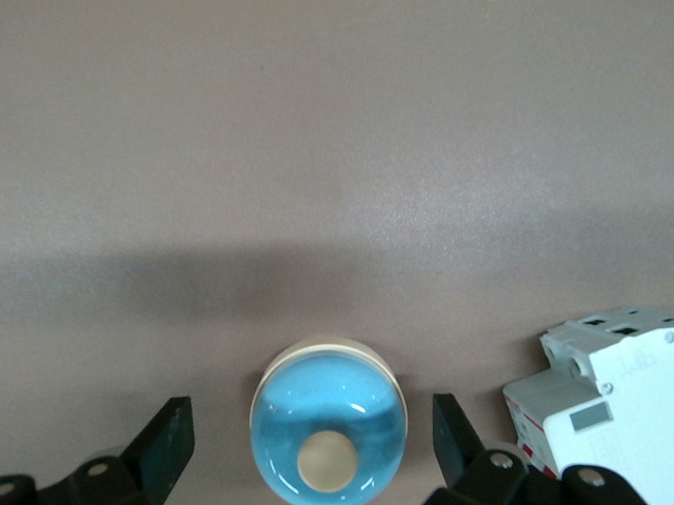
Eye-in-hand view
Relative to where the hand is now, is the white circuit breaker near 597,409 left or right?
right
